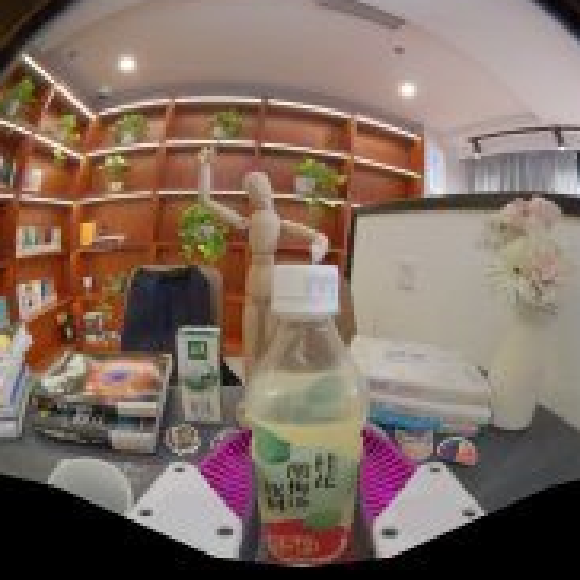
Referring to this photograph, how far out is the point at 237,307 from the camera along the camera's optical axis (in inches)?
91.22

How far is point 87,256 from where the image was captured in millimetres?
2040

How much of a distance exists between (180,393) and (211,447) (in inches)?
5.62

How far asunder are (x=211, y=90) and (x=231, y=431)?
2503mm

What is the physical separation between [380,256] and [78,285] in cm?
248.2

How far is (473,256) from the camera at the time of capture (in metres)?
0.596

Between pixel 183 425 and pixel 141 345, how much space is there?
610 mm

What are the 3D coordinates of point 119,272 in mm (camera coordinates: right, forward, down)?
(-1519, 2140, -187)

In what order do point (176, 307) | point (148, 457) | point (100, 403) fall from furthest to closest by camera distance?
point (176, 307), point (100, 403), point (148, 457)

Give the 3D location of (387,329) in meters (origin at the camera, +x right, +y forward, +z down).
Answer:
(0.361, 0.984, 0.144)

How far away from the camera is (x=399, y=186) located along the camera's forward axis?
2.454 meters

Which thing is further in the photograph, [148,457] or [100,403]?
[100,403]

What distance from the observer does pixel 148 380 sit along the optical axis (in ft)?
1.142

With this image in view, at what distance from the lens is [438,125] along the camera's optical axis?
7.081ft

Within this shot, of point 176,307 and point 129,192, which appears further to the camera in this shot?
point 129,192

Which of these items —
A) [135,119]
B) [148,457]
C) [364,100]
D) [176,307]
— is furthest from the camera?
[364,100]

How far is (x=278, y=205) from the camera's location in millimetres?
2268

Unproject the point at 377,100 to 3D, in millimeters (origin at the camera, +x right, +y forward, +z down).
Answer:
(749, 1974, -1736)

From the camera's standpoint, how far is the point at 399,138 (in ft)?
7.764

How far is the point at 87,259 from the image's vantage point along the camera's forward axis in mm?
2046

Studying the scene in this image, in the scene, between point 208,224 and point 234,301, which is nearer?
point 208,224

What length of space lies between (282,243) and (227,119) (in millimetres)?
1158

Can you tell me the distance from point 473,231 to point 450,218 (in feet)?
0.318
